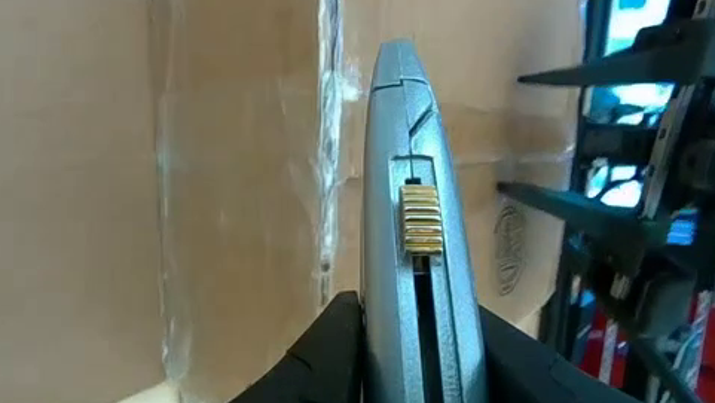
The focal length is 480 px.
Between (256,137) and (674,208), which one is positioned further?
(674,208)

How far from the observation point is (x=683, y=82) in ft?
0.82

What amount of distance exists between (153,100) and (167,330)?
100 millimetres

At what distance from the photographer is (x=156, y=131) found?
19.8 cm

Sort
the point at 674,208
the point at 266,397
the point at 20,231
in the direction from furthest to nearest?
the point at 674,208, the point at 20,231, the point at 266,397

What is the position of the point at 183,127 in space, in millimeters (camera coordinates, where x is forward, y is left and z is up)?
(195, 70, 30)

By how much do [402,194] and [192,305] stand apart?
15.5 cm

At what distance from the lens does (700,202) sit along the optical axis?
0.910 feet

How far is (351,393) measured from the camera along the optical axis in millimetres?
63

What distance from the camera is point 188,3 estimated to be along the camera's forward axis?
185 millimetres

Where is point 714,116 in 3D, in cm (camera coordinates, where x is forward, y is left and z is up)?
(28.5, -20.8, 4.9)

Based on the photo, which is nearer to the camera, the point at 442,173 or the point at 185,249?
the point at 442,173

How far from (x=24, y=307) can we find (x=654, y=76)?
30.6 centimetres

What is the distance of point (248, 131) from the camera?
0.598 feet

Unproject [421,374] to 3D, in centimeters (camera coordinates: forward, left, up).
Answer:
(7.1, -1.0, -2.6)

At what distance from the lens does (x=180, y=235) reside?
20.5 centimetres

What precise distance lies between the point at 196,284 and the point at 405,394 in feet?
0.52

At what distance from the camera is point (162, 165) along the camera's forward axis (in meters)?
0.20

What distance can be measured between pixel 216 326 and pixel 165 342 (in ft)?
0.09

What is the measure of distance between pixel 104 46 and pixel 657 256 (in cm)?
30.1

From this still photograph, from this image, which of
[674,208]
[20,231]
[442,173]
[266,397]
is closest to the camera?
[266,397]

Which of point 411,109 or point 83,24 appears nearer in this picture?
point 411,109

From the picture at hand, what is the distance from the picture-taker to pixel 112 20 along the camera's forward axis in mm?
182
